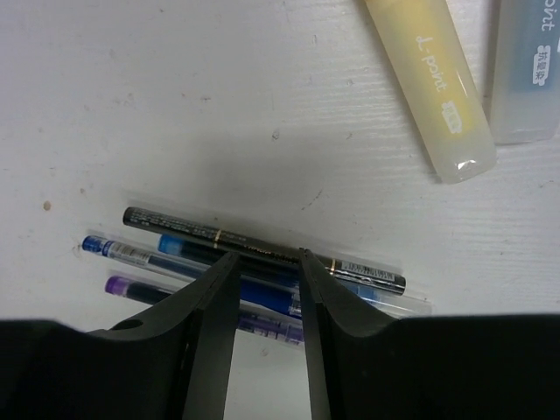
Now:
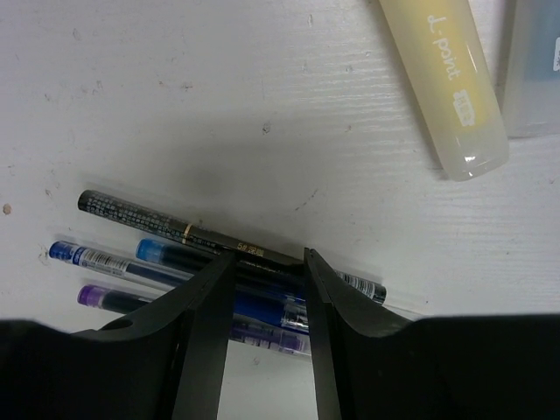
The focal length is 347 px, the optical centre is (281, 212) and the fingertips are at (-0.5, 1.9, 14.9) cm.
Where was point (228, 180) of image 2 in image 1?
[241, 182]
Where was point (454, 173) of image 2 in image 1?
[446, 177]
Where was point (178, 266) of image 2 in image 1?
[196, 258]
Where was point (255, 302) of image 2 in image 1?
[263, 294]
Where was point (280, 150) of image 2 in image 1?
[288, 156]
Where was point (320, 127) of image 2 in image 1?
[324, 134]
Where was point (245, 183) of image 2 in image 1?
[256, 185]
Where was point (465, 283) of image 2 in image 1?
[461, 281]
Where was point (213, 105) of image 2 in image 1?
[229, 115]
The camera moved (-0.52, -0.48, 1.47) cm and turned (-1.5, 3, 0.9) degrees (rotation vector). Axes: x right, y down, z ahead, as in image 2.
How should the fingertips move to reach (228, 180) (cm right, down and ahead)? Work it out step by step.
Match in image 1: (241, 182)
Lens distortion: small
Without the rotation = (241, 182) rotated by (1.5, -3, -0.9) degrees = (222, 173)
Parallax in y = 173 - 180 = -7 px, too small to triangulate
Estimated depth ~ 14.6 cm
Right of the camera = (x - centre x) * depth / focal length = (228 - 281) * 14.6 / 347 = -2.2 cm
Down from the camera = (y - centre y) * depth / focal length = (180 - 212) * 14.6 / 347 = -1.3 cm
Offset = (right, down, depth) - fingertips = (-2.2, -1.3, 14.6) - (-0.5, 1.9, 14.9) = (-1.7, -3.2, -0.3) cm
Would closing now pinch that exact spot? no
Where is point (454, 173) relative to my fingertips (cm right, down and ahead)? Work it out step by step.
Match in image 1: (446, 177)
Lens distortion: small
Without the rotation = (446, 177) rotated by (1.5, -3, -0.9) degrees = (424, 166)
Parallax in x = 424 - 454 = -30 px
Pixels from centre = 424 - 281 = 143 px
Depth = (focal length * move right - pixels from centre * move ahead) / parallax = (347 * (-0.52) - 143 * 1.47) / (-30) = (-180.44 - 210.21) / (-30) = -390.65 / (-30) = 13.0 cm
Right of the camera = (x - centre x) * depth / focal length = (454 - 281) * 13.0 / 347 = 6.5 cm
Down from the camera = (y - centre y) * depth / focal length = (173 - 212) * 13.0 / 347 = -1.5 cm
Offset = (right, down, depth) - fingertips = (6.5, -1.5, 13.0) - (-0.5, 1.9, 14.9) = (7.0, -3.4, -1.9) cm
Would closing now pinch that exact spot? no
